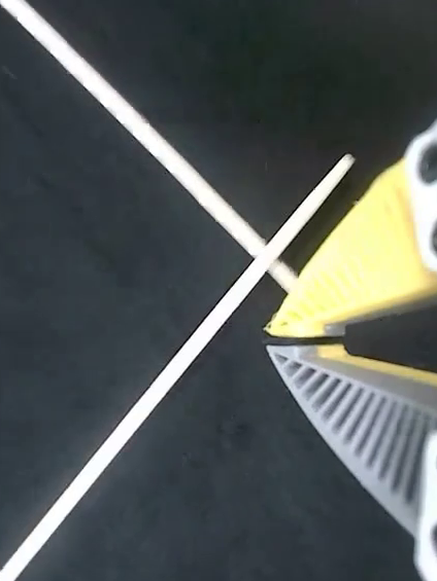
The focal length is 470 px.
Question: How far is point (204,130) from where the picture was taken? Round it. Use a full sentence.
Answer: Relative to the camera, point (204,130) sits at a depth of 18 cm.

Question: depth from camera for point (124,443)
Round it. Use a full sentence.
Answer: The camera sees point (124,443) at a depth of 16 cm.

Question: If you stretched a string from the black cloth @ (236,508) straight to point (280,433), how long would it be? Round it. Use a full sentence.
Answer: distance from the black cloth @ (236,508) to point (280,433) is roughly 3 cm

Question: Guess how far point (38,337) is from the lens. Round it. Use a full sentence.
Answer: Looking through the camera, point (38,337) is about 17 cm away.

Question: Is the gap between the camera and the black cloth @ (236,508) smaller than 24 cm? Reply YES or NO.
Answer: YES.

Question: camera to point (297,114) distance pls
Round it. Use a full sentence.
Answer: The camera sees point (297,114) at a depth of 18 cm.

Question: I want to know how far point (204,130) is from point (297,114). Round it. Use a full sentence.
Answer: Point (204,130) and point (297,114) are 4 cm apart.

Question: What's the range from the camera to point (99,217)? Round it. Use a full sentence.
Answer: The camera sees point (99,217) at a depth of 17 cm.

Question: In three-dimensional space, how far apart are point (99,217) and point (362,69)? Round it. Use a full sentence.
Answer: Point (362,69) lies at a distance from point (99,217) of about 11 cm.

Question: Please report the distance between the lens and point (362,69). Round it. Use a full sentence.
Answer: The camera depth at point (362,69) is 18 cm.

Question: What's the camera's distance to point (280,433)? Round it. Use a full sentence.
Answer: Point (280,433) lies at roughly 17 cm from the camera.

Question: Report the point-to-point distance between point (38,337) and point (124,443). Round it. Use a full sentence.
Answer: The distance of point (38,337) from point (124,443) is about 5 cm.

